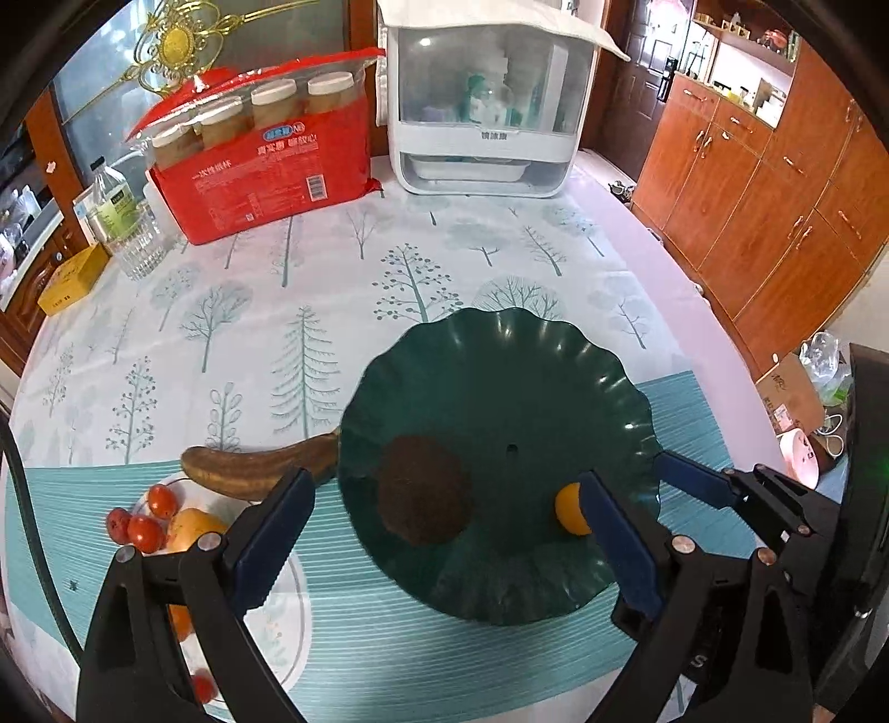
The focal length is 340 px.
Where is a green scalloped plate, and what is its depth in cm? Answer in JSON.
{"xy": [510, 390], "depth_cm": 26.7}
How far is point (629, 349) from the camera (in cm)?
30.7
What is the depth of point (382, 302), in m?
0.322
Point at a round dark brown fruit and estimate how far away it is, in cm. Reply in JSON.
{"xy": [424, 493], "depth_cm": 17.9}
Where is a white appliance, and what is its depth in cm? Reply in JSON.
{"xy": [489, 84], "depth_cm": 30.1}
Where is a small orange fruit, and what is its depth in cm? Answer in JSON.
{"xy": [569, 513], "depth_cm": 20.1}
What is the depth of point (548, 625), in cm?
18.4
